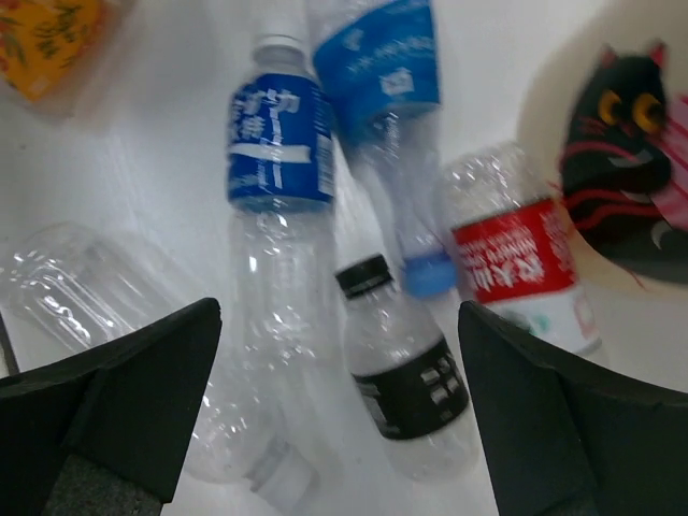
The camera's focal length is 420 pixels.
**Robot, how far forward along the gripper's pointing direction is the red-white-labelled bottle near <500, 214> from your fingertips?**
Roughly 88 millimeters

